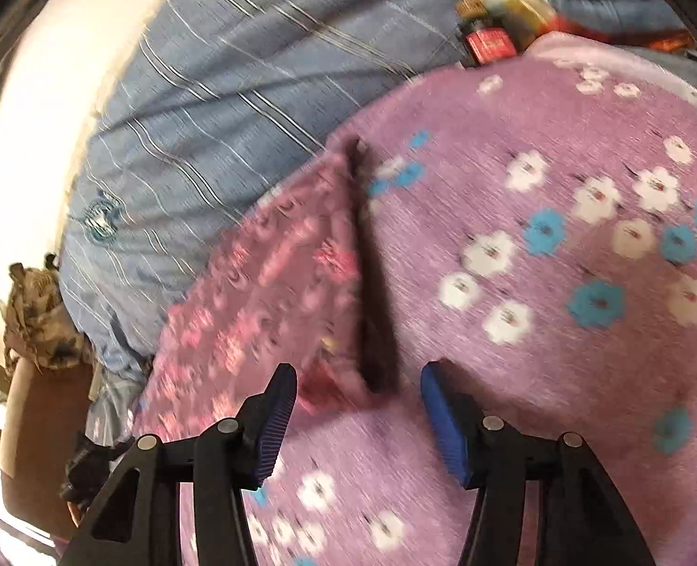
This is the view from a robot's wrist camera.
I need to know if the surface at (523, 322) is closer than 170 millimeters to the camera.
Yes

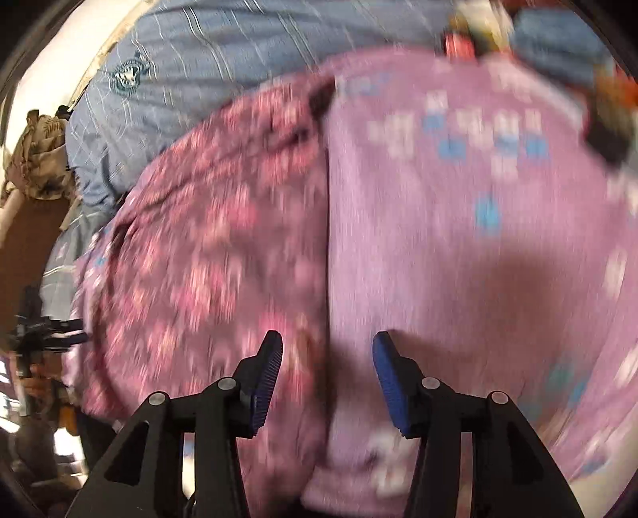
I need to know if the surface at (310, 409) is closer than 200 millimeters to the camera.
Yes

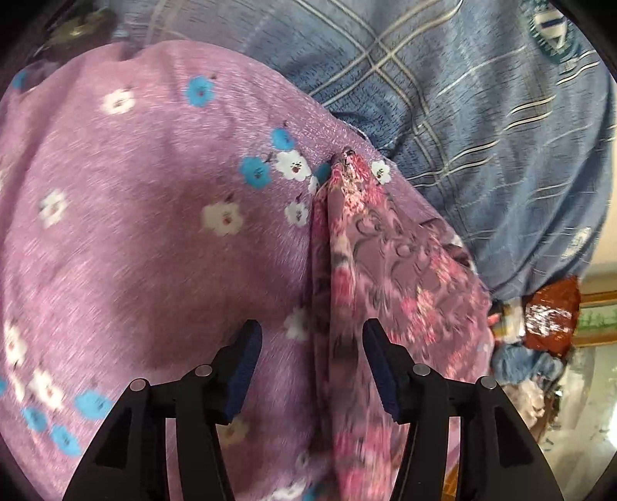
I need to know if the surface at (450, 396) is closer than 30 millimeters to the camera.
No

